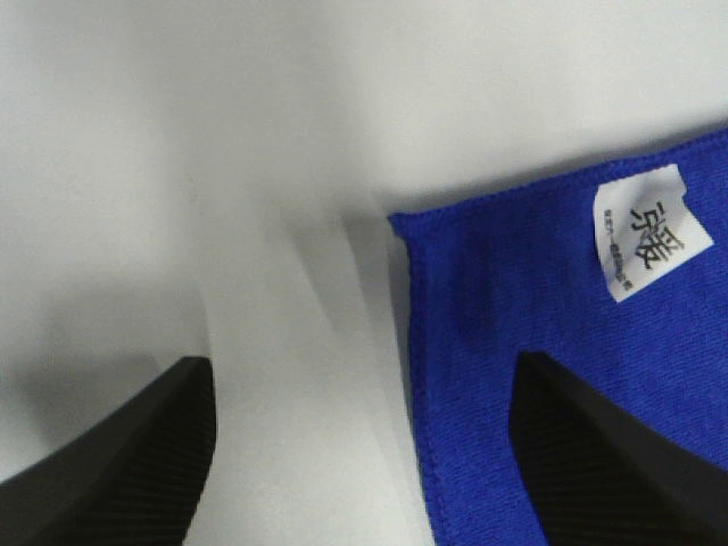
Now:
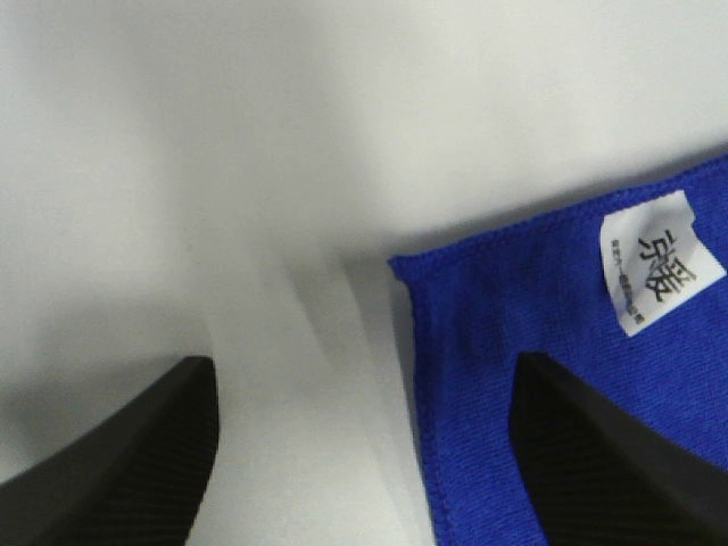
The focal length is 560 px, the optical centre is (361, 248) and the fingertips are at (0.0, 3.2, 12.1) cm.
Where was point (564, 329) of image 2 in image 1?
[555, 294]
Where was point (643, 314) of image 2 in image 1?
[631, 281]
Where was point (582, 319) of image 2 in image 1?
[573, 285]
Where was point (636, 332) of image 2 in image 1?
[624, 299]
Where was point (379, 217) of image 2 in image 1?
[378, 177]
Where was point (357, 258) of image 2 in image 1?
[357, 215]
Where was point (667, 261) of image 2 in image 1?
[657, 230]
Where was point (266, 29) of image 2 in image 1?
out of view
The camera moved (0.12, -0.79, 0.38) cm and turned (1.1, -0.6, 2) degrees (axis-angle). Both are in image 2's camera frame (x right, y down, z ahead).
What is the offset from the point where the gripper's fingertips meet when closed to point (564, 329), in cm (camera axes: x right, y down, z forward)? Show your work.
Same point in image 1: (555, 294)
Lens distortion: small
With the camera's turn undone = (555, 294) rotated by (-1.1, 0.6, -2) degrees = (564, 298)
Parallax in y = 298 - 329 = -31 px
Pixels from centre = 298 - 248 = 50 px
Depth = (focal length * move down - pixels from centre * move ahead) / parallax = (560 * (-0.79) - 50 * 0.38) / (-31) = (-442.4 - 19) / (-31) = -461.4 / (-31) = 14.9 cm
Right of the camera = (x - centre x) * depth / focal length = (564 - 361) * 14.9 / 560 = 5.4 cm
Down from the camera = (y - centre y) * depth / focal length = (329 - 248) * 14.9 / 560 = 2.2 cm
From the fingertips = (right, down, depth) - fingertips = (5.4, 2.2, 14.9) - (0.0, 3.2, 12.1) = (5.4, -1.0, 2.8) cm
Is that point where the fingertips would close? no
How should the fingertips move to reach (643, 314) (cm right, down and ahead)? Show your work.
Same point in image 1: (631, 281)
Lens distortion: small
With the camera's turn undone = (631, 281) rotated by (-1.1, 0.6, -2) degrees = (640, 282)
Parallax in y = 282 - 314 = -32 px
Pixels from centre = 282 - 248 = 34 px
Depth = (focal length * move down - pixels from centre * move ahead) / parallax = (560 * (-0.79) - 34 * 0.38) / (-32) = (-442.4 - 12.92) / (-32) = -455.32 / (-32) = 14.2 cm
Right of the camera = (x - centre x) * depth / focal length = (643 - 361) * 14.2 / 560 = 7.2 cm
Down from the camera = (y - centre y) * depth / focal length = (314 - 248) * 14.2 / 560 = 1.7 cm
From the fingertips = (right, down, depth) - fingertips = (7.2, 1.7, 14.2) - (0.0, 3.2, 12.1) = (7.2, -1.5, 2.1) cm
Is that point where the fingertips would close? no
